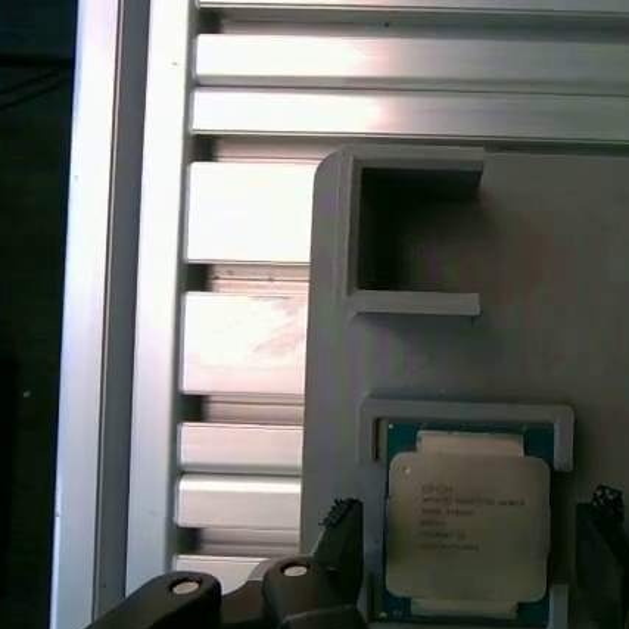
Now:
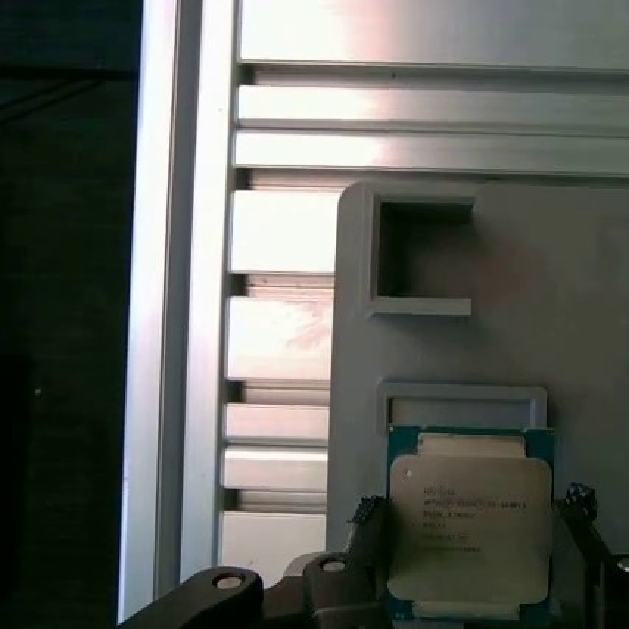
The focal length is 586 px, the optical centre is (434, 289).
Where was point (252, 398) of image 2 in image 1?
[214, 415]
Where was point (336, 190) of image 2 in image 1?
[315, 162]
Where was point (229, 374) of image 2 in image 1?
[184, 387]
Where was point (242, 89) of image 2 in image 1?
[201, 38]
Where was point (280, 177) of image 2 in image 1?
[250, 147]
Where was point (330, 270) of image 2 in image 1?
[307, 258]
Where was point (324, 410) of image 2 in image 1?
[299, 431]
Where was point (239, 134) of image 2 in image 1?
[197, 94]
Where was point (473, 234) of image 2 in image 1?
[482, 215]
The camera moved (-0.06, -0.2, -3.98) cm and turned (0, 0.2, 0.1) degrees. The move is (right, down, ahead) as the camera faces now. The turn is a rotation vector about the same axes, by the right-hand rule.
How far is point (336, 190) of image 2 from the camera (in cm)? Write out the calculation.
Same point in image 1: (315, 162)
Lens distortion: small
With the camera's turn undone = (315, 162) rotated by (0, -0.2, -0.1) degrees = (313, 162)
Parallax in y = 162 - 190 = -28 px
Pixels from centre = 162 - 289 = -127 px
Depth = (focal length * move down - pixels from centre * move ahead) / parallax = (586 * (-0.2) - (-127) * (-3.98)) / (-28) = (-117.2 - 505.46) / (-28) = -622.66 / (-28) = 22.2 cm
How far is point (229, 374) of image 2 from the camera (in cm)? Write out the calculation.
Same point in image 1: (184, 387)
Lens distortion: small
With the camera's turn undone = (184, 387) rotated by (0, -0.2, -0.1) degrees = (182, 388)
Parallax in x = 182 - 229 = -47 px
Pixels from centre = 182 - 434 = -252 px
Depth = (focal length * move right - pixels from centre * move ahead) / parallax = (586 * (-0.06) - (-252) * (-3.98)) / (-47) = (-35.16 - 1002.96) / (-47) = -1038.12 / (-47) = 22.1 cm
